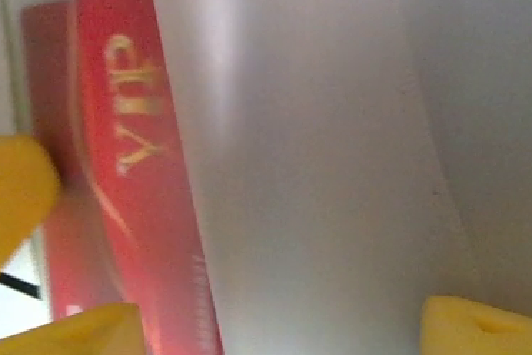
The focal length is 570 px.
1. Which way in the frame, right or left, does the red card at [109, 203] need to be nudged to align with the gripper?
right
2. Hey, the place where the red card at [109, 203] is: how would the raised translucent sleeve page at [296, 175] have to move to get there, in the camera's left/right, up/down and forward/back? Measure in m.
0.041 m to the left, then 0.009 m down, then 0.030 m forward
